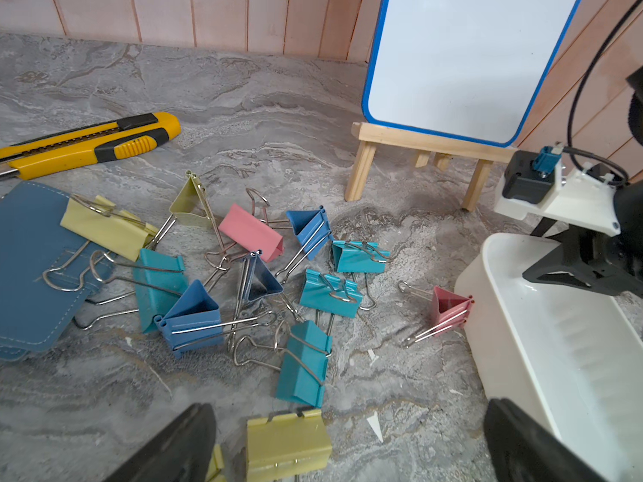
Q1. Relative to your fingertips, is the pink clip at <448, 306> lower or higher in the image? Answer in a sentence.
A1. In the image, the pink clip at <448, 306> appears higher than the fingertips.

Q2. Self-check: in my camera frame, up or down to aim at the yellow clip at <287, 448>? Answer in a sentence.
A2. Move down in the image.

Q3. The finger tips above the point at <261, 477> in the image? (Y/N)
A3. Y.

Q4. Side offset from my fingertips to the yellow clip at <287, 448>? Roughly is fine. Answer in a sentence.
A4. I'd say 4 cm to the left.

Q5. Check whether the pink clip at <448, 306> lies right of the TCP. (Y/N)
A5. Y.

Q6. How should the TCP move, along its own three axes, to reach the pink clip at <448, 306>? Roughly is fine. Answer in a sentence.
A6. It's 9 cm to the right, 8 cm down and 15 cm forward.

